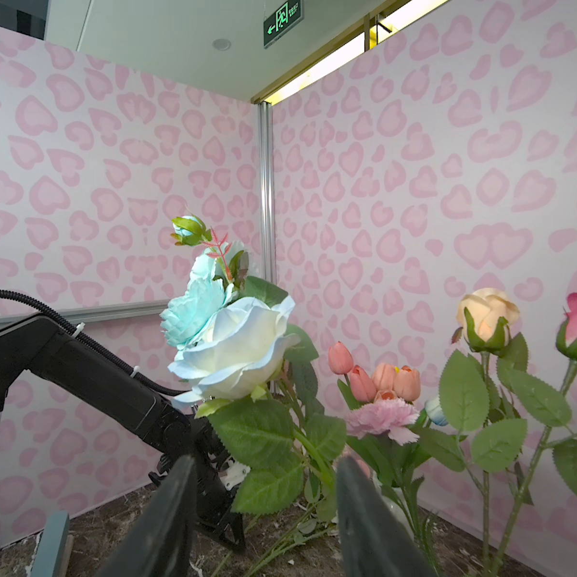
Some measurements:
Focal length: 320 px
Query: Tell me if the pink carnation at column 380, row 417 is further right than the fingers.
Result: Yes
Query: Would the pink carnation at column 380, row 417 remain out ahead of the end effector after it moves 83 millimetres forward?
Result: Yes
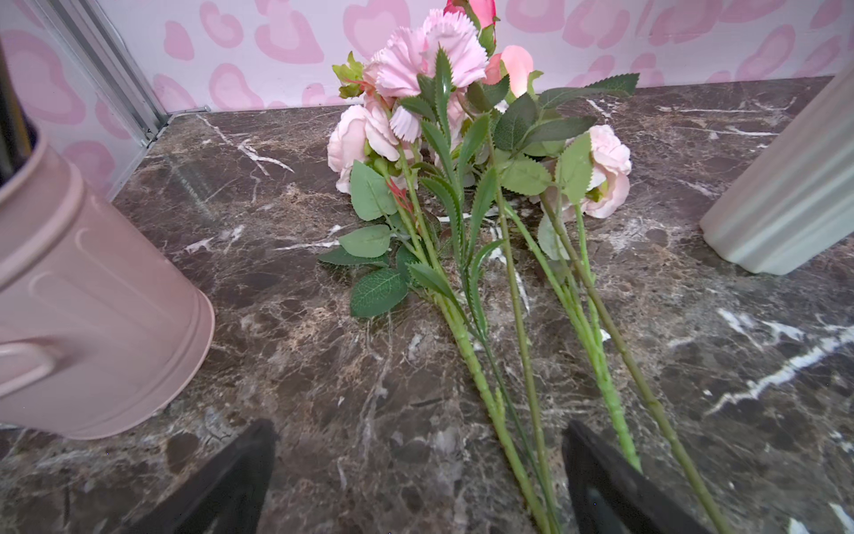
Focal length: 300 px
Query: Tell me if the white vase is further right than the fingers.
Result: Yes
Query: Would the white vase remain out ahead of the end effector after it moves 260 millimetres forward?
Result: No
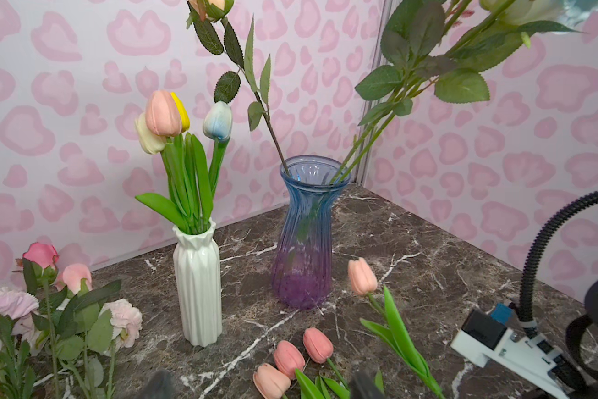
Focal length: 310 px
Query: Tell me if the purple vase at column 302, row 266 is further right than the fingers.
Result: Yes
Query: Would the purple vase at column 302, row 266 remain out ahead of the end effector after it moves 820 millimetres forward?
Result: No
